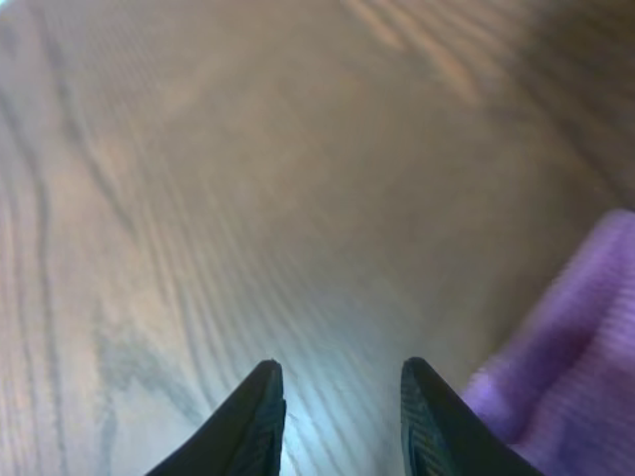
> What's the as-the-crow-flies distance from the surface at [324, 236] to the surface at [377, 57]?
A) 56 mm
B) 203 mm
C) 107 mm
C) 107 mm
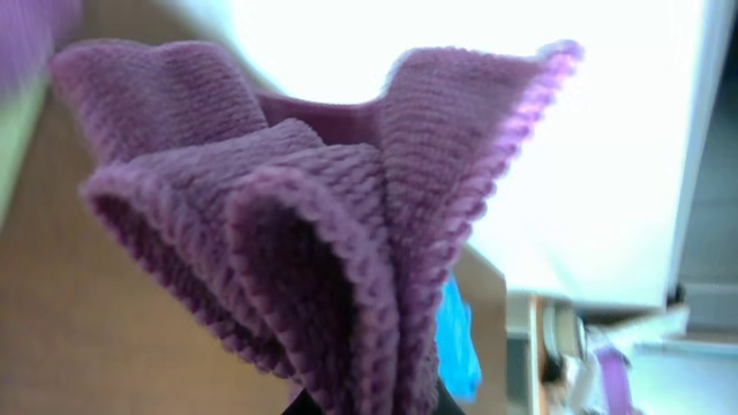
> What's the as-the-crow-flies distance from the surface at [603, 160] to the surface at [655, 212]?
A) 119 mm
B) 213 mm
B) 213 mm
